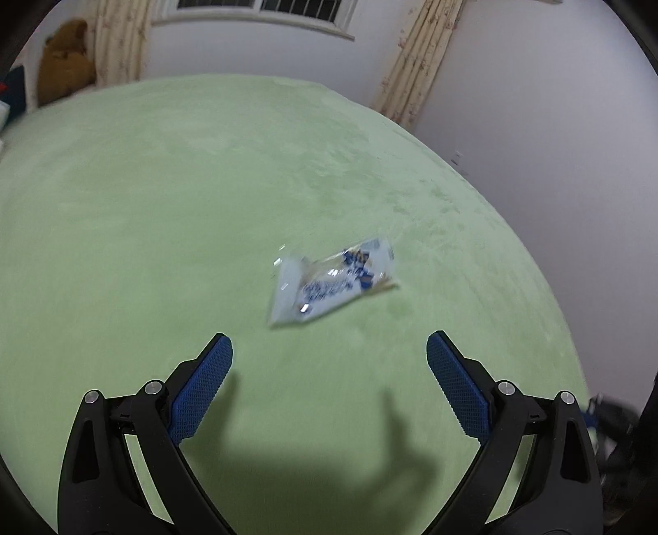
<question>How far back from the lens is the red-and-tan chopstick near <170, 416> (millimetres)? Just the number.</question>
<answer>Can't see any red-and-tan chopstick.</answer>
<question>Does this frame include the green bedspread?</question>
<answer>Yes.</answer>
